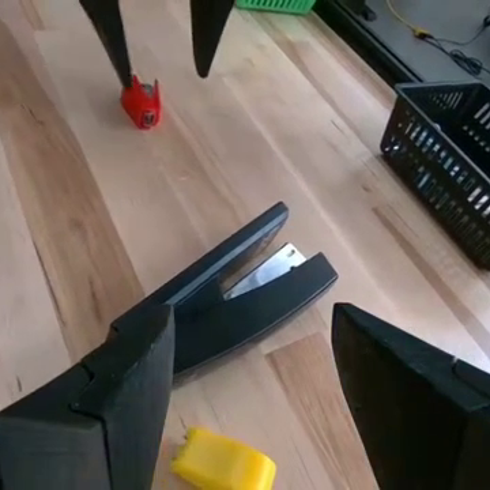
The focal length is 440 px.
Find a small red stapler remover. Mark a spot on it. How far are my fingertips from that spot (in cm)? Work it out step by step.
Where the fingertips would meet: at (262, 323), depth: about 10.9 cm
Small red stapler remover: at (142, 95), depth: about 29.8 cm
Forward = object depth - fingertip depth = 29.8 - 10.9 = 18.9 cm
Right of the fingertips: about -6.3 cm
Down from the fingertips: about -12.2 cm
Straight-line distance = sqrt(forward^2 + right^2 + down^2) = sqrt(18.9^2 + (-6.3)^2 + (-12.2)^2) = 23.4 cm
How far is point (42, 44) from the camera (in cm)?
33.3
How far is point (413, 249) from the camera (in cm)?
30.3
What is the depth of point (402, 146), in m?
0.339
